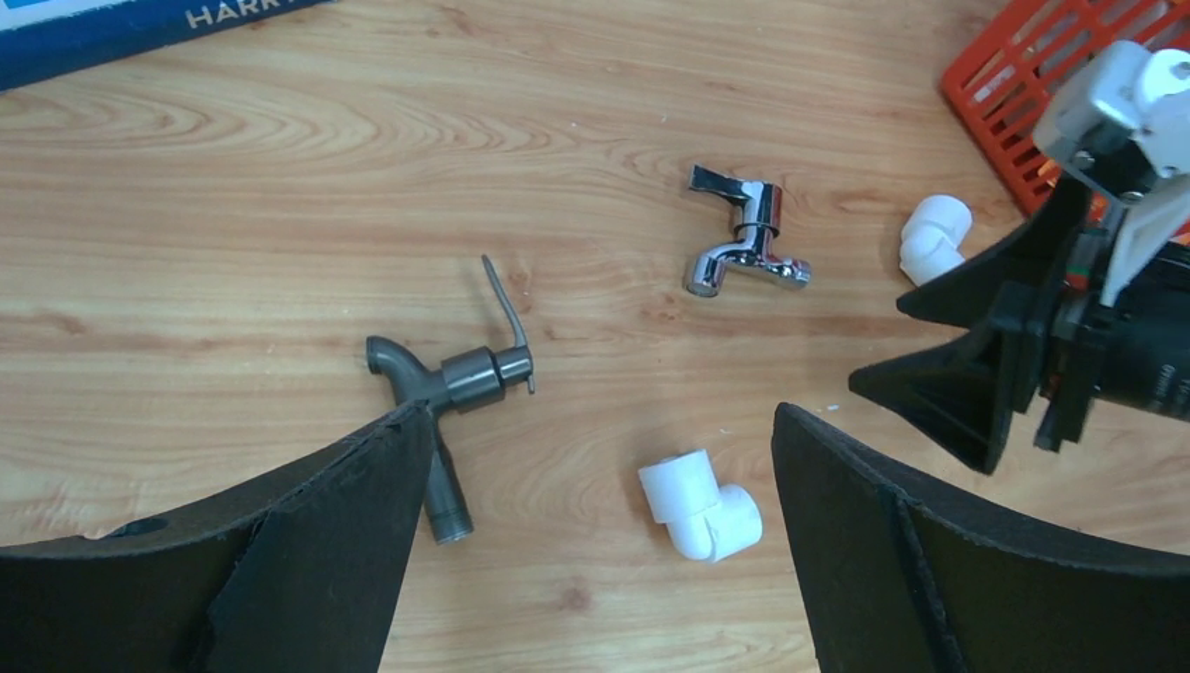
[request] Express the location of the white elbow fitting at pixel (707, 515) relative to the camera as a 3D vector in inches, with the axes being x right, y down, z forward.
[reply] (2.0, 3.4, 12.0)
[request] Write the position of the chrome faucet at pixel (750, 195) relative to the camera as x, y, z, in inches, using the axes x right, y down, z forward.
[reply] (3.5, -3.6, 14.9)
